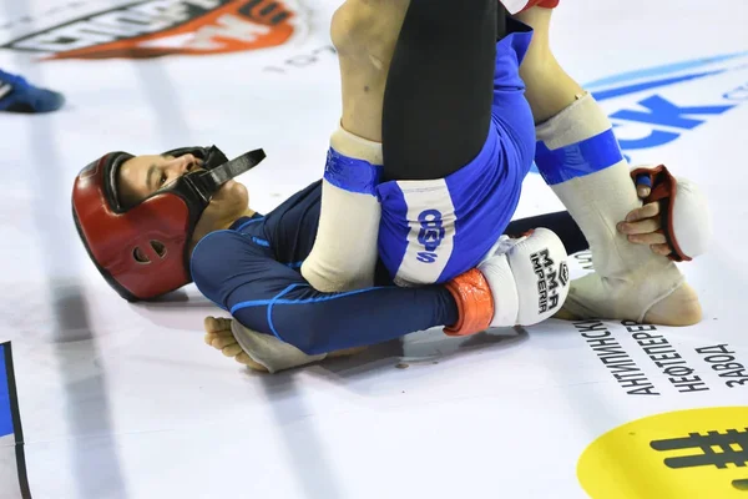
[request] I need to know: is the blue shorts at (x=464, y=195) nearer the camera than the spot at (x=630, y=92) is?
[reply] Yep.
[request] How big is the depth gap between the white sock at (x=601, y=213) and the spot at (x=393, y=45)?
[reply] 32cm.
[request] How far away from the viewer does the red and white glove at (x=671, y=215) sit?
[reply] 225cm.
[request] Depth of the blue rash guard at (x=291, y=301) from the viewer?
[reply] 213cm.
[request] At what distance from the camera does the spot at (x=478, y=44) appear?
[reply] 196cm.
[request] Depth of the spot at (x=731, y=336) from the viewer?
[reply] 226cm.
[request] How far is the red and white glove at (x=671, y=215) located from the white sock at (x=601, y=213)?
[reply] 11cm.
